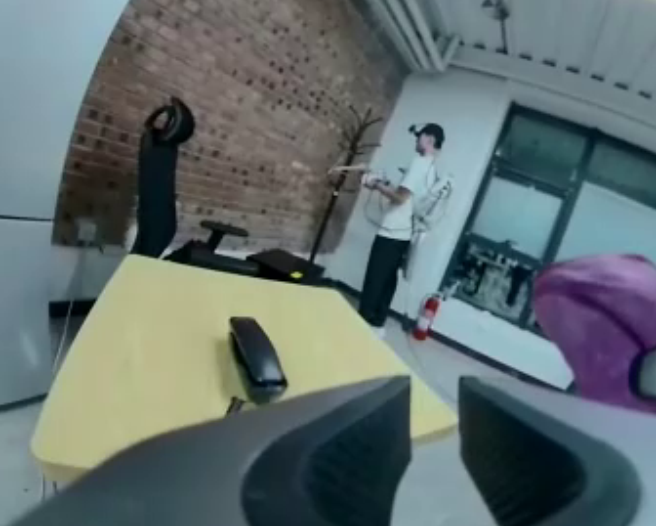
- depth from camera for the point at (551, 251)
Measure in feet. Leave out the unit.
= 7.5
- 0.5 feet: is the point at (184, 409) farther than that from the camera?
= Yes
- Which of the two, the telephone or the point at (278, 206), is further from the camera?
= point at (278, 206)
